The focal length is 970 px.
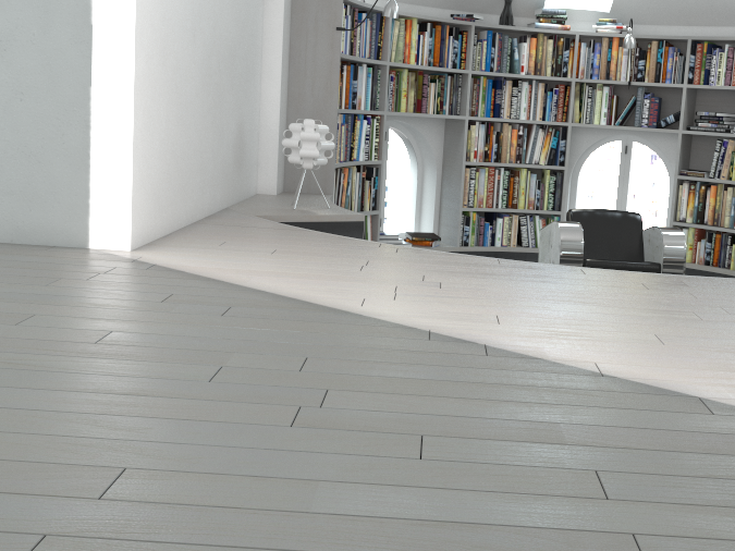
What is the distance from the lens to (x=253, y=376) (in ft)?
7.35

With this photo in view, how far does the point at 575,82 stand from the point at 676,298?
517 cm

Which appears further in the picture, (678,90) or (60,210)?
(678,90)

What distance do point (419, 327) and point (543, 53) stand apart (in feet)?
19.2

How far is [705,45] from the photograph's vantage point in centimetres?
773

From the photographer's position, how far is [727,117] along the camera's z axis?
25.4ft

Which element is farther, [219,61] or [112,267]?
[219,61]

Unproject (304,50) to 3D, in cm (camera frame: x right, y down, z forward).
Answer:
(-43, -152, 653)

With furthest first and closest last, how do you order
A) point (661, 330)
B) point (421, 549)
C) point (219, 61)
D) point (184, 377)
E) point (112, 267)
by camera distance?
point (219, 61), point (112, 267), point (661, 330), point (184, 377), point (421, 549)

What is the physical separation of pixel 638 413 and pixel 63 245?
2576 millimetres

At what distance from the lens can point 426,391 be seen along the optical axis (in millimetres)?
2183

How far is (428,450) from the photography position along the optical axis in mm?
1811

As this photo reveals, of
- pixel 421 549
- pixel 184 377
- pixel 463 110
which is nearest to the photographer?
pixel 421 549

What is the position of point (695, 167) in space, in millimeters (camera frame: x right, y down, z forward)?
(2833, -936, 8159)

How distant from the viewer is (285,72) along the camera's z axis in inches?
255

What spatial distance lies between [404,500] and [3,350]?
4.02ft

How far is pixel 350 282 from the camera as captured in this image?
3.46 m

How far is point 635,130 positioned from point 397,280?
5.17m

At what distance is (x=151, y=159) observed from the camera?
4.07 m

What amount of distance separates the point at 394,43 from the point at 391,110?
20.5 inches

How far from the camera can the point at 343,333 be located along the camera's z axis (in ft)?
8.82

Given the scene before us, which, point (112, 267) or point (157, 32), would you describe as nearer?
point (112, 267)

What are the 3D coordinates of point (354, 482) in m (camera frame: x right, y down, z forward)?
(-0.02, 0.35, 1.65)
